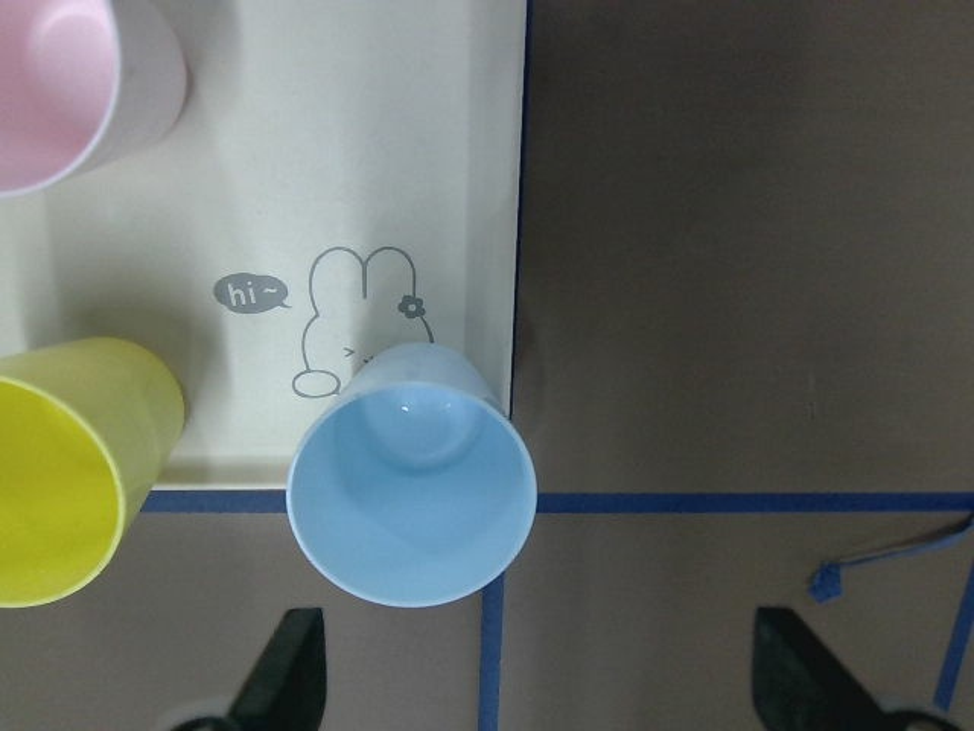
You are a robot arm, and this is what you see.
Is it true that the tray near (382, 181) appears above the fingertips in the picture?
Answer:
yes
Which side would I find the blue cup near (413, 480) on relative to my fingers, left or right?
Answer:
left
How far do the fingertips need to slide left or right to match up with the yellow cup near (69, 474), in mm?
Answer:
left by 170
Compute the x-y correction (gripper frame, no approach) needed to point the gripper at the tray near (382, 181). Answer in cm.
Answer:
left by 5.4, then up by 11.5
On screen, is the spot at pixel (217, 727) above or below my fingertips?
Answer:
below
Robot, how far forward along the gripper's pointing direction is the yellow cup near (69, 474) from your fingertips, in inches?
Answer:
4.0
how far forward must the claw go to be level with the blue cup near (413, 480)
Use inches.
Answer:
5.0
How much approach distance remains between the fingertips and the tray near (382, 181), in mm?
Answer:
121
